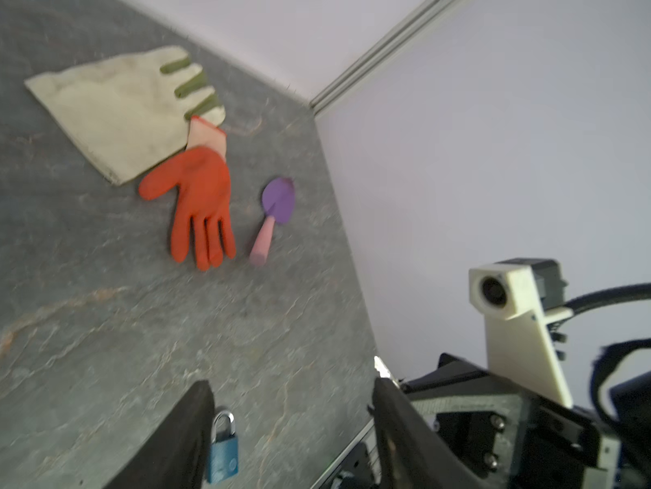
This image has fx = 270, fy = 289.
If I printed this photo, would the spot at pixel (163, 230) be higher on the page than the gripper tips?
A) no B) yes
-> B)
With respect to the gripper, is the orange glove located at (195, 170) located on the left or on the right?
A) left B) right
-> A)
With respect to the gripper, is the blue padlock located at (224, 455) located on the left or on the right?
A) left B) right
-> A)
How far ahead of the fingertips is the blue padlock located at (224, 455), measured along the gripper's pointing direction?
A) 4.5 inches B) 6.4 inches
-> A)
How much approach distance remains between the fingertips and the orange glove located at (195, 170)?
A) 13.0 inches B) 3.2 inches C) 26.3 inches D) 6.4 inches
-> A)
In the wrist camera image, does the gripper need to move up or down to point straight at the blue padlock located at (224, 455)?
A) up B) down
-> B)
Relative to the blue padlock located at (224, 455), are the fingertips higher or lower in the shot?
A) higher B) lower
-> A)
